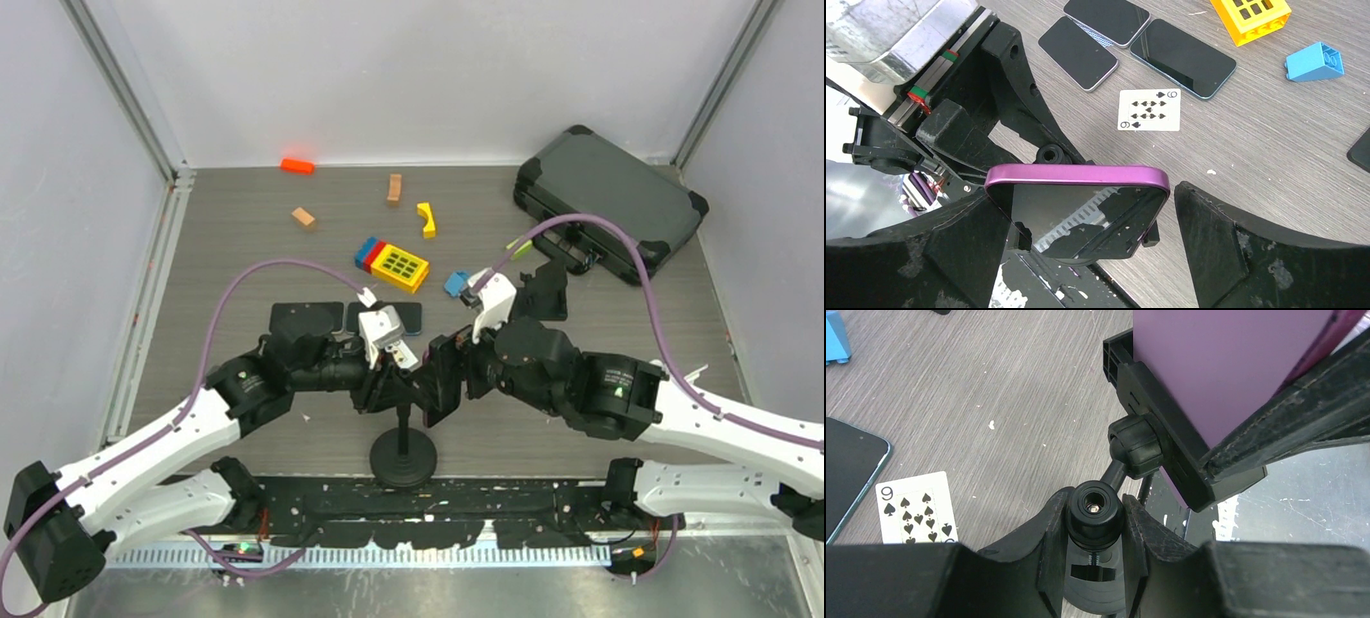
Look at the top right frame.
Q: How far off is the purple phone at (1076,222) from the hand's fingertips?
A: 0.024 m
